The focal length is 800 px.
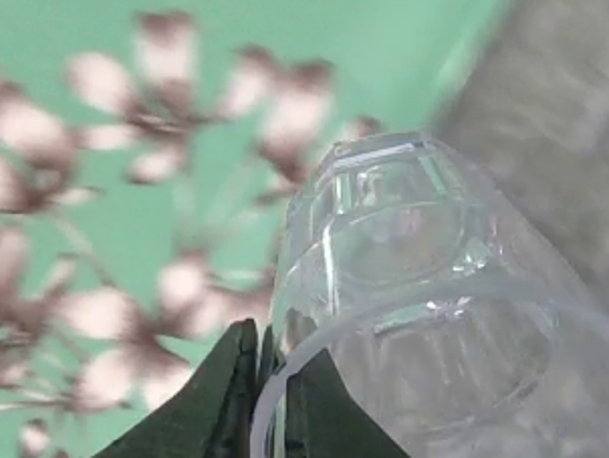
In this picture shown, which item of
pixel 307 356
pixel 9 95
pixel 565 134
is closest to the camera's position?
pixel 307 356

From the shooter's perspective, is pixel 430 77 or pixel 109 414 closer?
pixel 430 77

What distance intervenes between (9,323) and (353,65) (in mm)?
133

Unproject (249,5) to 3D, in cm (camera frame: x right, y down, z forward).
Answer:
(-1.6, -6.3, 22.6)

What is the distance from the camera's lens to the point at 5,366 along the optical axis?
25.2 centimetres

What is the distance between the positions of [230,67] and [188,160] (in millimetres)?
30

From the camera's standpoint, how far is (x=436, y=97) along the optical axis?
0.765ft

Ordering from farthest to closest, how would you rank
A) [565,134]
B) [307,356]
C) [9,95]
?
[565,134], [9,95], [307,356]

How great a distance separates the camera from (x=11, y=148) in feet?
0.758

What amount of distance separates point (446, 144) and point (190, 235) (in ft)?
0.277

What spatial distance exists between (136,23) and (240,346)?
130mm

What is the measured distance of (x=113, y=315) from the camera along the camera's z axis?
0.250 meters

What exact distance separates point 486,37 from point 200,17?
86mm

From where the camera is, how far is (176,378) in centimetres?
25.9

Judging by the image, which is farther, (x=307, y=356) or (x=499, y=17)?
(x=499, y=17)

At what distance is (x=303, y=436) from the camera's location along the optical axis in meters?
0.090

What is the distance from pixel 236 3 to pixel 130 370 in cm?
12.0

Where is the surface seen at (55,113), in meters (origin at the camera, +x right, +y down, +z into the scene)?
(-0.072, -0.033, 0.229)

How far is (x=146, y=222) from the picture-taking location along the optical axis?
24.2cm

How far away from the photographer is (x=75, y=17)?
0.729 feet

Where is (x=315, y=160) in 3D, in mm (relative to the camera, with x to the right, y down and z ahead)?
(3, -21, 242)

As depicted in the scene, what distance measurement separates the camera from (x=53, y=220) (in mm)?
239

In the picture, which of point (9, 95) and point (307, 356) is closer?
point (307, 356)
